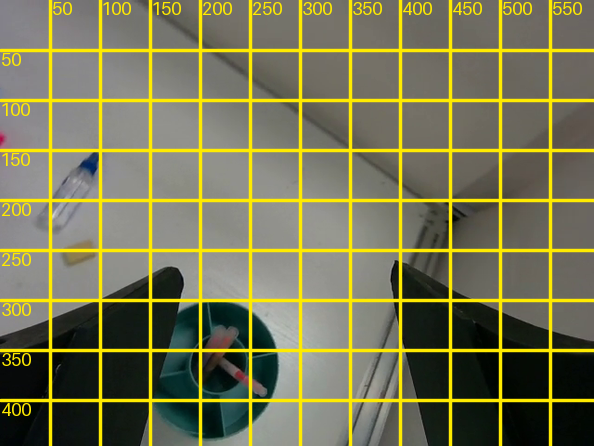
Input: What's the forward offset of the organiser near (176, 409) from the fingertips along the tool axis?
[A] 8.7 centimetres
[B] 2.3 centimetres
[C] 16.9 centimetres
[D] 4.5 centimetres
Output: B
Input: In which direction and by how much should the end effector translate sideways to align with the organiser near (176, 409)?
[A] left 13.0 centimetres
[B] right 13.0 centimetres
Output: A
